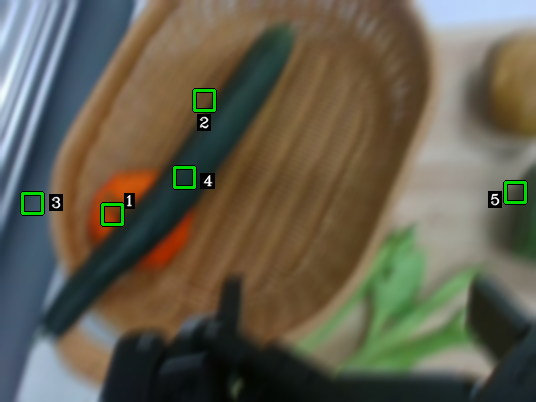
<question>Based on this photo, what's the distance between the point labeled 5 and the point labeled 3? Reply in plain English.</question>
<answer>Straight-line distance, the point labeled 5 to the point labeled 3: 22.1 inches.</answer>
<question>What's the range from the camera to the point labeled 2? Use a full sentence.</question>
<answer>In this image, the depth of the point labeled 2 is roughly 19.2 inches.</answer>
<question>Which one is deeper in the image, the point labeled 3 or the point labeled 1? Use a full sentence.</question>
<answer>In terms of distance to the camera, between the point labeled 1 and the point labeled 3 the larger belongs to the point labeled 3.</answer>
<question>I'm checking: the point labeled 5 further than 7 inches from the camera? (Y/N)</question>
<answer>Y</answer>
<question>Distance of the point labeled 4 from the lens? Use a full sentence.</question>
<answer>The distance between the lens and the point labeled 4 is 15.7 inches.</answer>
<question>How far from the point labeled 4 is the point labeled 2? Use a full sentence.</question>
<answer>The 3D distance between the point labeled 2 and the point labeled 4 comes to 4.7 inches.</answer>
